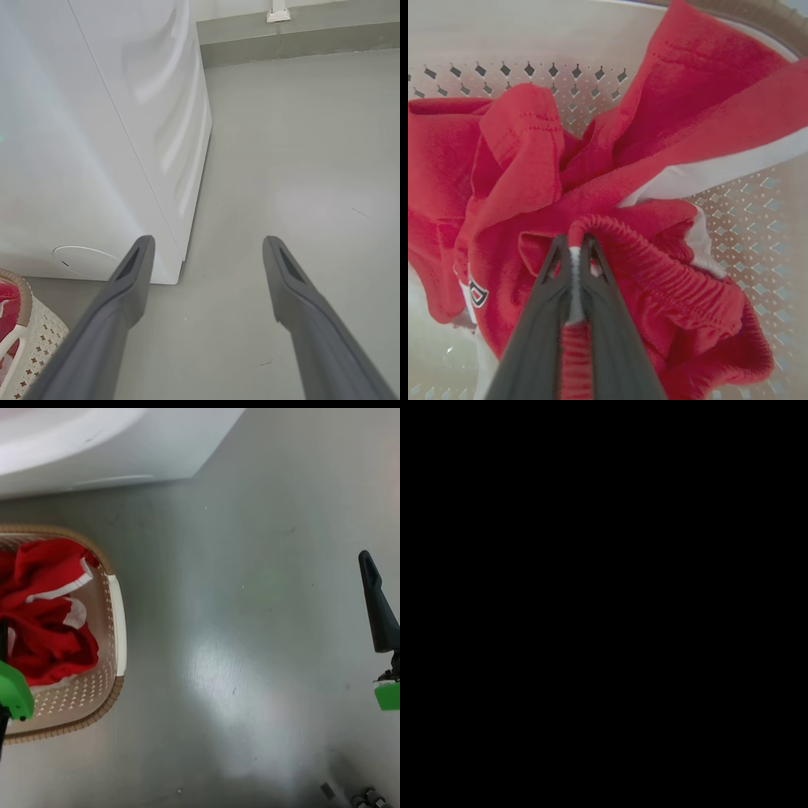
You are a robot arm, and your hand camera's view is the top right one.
- Tell me the distance between the camera and the surface at (515,40). Give it in centimeters. Number only.
= 14.7
- depth from camera for the surface at (504,16)
Give it in centimeters. Number only.
= 13.9
- distance from camera to the surface at (419,63) in centimeters? Number only.
= 15.4
- Estimate how far from the lens the surface at (418,59) is. Give it in centimeters. Number only.
= 15.2
- How far away does the surface at (449,48) sit from the point where this was shot in centimeters? Number only.
= 15.0
- distance from camera to the surface at (509,34) in centimeters? Number only.
= 14.6
- How far from the camera would you say the surface at (461,21) is in centimeters? Number only.
= 13.9
